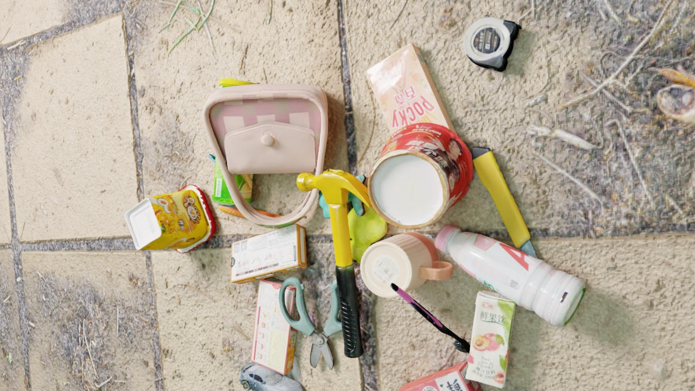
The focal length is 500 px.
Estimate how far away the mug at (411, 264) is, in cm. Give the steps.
Edge pixels: (361, 277), (437, 251)
Actual size across the line of sight ≈ 11.5 cm
Apparent size = √((437 − 361)² + (277 − 251)²) = 80 px
Distance from the camera = focal length × actual size ÷ apparent size = 500 × 11.5 ÷ 80 = 71.9 cm
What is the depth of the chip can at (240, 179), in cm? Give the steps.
Edge pixels: (231, 77), (230, 207)
Actual size across the line of sight ≈ 22.8 cm
Apparent size = √((231 − 230)² + (207 − 77)²) = 130 px
Distance from the camera = focal length × actual size ÷ apparent size = 500 × 22.8 ÷ 130 = 87.7 cm
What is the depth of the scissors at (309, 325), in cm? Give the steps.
Edge pixels: (299, 280), (310, 365)
Actual size across the line of sight ≈ 14.4 cm
Apparent size = √((310 − 299)² + (365 − 280)²) = 86 px
Distance from the camera = focal length × actual size ÷ apparent size = 500 × 14.4 ÷ 86 = 83.7 cm
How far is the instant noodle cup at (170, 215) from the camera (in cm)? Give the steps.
Edge pixels: (131, 236), (211, 210)
Actual size across the line of sight ≈ 15.7 cm
Apparent size = √((211 − 131)² + (236 − 210)²) = 84 px
Distance from the camera = focal length × actual size ÷ apparent size = 500 × 15.7 ÷ 84 = 93.5 cm
